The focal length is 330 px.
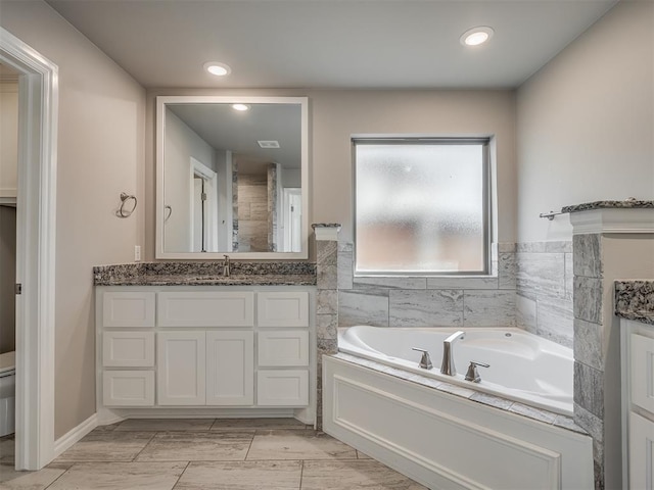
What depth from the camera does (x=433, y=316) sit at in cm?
253

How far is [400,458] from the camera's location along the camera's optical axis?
1.65 meters

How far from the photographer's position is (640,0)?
1561 millimetres

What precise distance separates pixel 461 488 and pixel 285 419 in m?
1.09

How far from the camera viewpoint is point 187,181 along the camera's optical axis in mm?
2607

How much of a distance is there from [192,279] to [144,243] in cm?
62

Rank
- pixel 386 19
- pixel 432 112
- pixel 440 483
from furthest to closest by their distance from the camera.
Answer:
pixel 432 112
pixel 386 19
pixel 440 483

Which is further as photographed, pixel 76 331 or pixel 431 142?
pixel 431 142

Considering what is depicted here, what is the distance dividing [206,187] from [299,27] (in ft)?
4.34

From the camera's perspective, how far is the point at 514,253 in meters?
2.54

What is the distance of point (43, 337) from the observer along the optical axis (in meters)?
1.68

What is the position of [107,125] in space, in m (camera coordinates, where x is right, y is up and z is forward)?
(-1.43, 0.78, 2.18)

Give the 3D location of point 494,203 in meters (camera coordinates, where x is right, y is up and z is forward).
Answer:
(1.33, 0.33, 2.65)

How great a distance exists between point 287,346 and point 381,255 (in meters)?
1.10

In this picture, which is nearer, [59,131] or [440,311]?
[59,131]

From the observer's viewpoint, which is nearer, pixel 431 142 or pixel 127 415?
pixel 127 415

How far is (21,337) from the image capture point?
165 centimetres

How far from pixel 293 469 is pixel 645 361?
1531mm

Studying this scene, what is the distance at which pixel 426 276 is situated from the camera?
102 inches

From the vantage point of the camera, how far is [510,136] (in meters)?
2.58

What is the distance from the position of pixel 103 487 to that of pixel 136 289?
3.30 ft

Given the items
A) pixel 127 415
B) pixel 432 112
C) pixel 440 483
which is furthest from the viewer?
pixel 432 112

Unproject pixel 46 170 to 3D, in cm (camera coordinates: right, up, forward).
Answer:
(-142, 38, 169)
